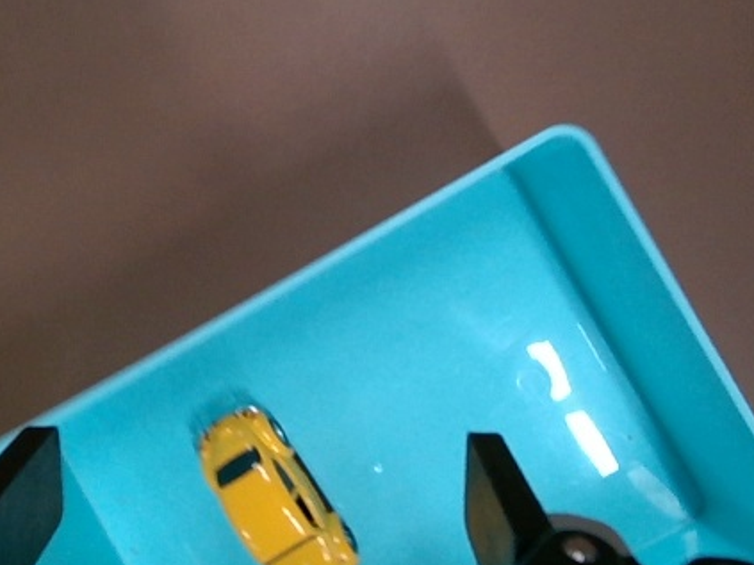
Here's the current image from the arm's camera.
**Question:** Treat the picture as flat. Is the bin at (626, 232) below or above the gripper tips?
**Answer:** In the picture, the bin at (626, 232) is above the gripper tips.

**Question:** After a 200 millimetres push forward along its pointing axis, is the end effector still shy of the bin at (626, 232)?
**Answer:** no

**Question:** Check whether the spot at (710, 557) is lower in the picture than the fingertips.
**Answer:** Yes.

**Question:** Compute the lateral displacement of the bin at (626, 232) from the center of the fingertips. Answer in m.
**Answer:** Around 0.141 metres right.

